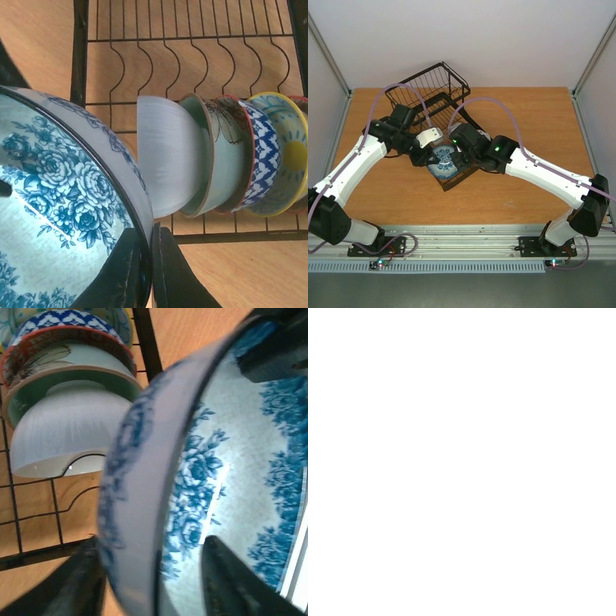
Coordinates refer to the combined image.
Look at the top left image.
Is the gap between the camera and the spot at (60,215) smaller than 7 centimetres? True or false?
false
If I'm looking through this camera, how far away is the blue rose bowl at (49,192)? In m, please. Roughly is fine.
0.14
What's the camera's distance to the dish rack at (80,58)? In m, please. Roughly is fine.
0.29
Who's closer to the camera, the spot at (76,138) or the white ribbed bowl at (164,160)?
spot at (76,138)
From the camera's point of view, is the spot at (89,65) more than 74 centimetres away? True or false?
false
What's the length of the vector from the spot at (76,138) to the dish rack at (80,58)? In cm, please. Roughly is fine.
25
